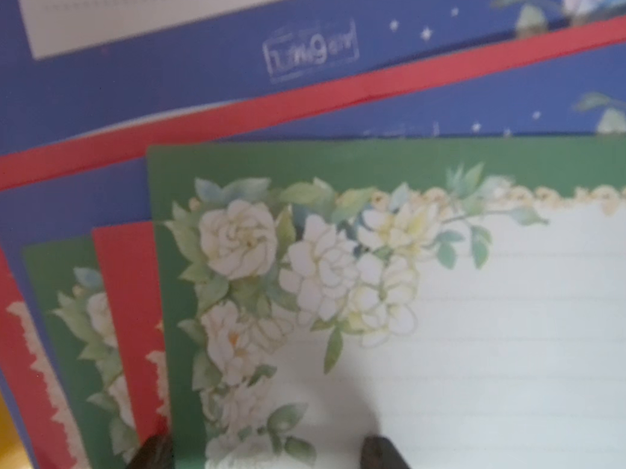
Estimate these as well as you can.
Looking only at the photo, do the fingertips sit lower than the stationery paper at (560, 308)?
yes
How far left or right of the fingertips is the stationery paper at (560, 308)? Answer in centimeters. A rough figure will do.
right by 6
